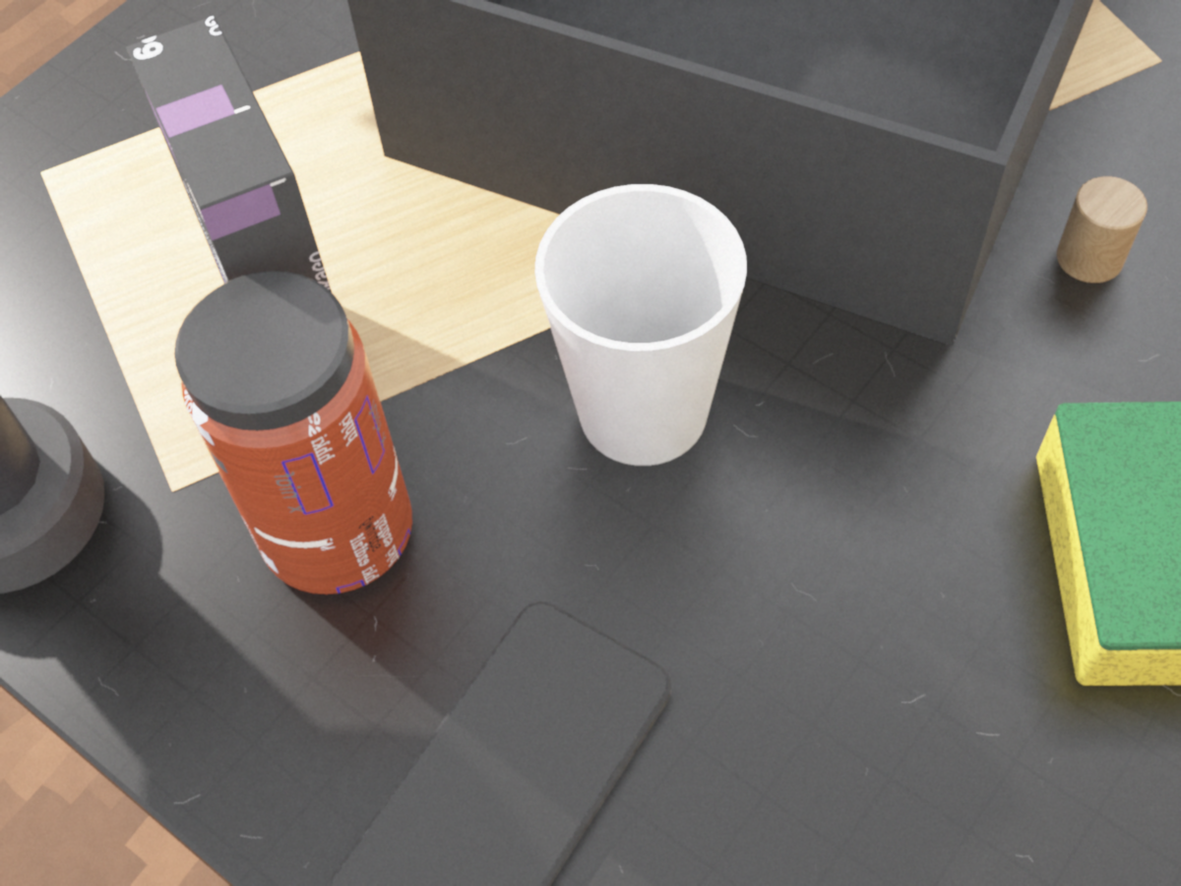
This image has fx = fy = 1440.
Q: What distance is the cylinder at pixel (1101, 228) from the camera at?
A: roughly 64.7 cm
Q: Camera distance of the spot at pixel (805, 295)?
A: roughly 68.0 cm
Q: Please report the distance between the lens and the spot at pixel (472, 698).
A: roughly 57.3 cm
